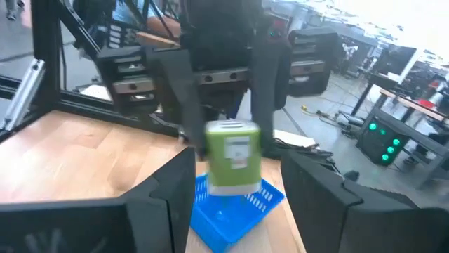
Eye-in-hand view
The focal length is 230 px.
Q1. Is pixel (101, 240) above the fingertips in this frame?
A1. No

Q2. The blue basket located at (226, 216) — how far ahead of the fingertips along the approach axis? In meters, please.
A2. 0.213 m

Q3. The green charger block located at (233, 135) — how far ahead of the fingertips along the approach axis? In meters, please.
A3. 0.021 m

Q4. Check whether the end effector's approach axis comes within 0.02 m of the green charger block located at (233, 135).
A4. Yes

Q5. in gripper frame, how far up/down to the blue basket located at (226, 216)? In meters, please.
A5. 0.228 m down

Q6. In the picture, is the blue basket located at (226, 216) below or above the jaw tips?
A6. Below

